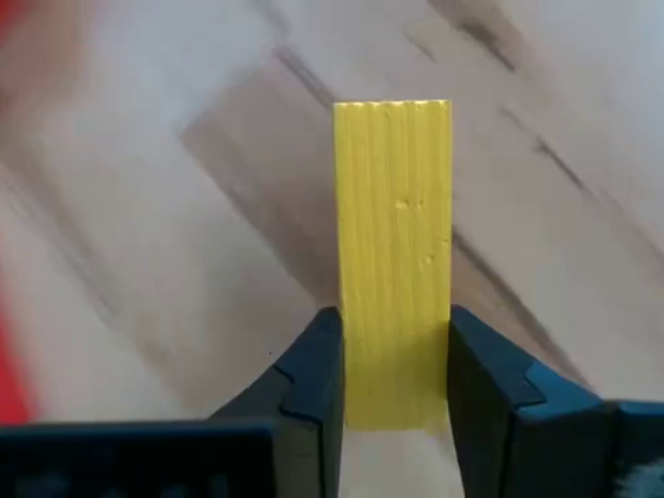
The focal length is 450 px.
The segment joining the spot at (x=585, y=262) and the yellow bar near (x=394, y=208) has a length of 6.4 cm.
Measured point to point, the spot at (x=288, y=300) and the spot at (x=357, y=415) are 4.3 cm apart.
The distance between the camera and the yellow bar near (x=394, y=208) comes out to 8.9 cm.
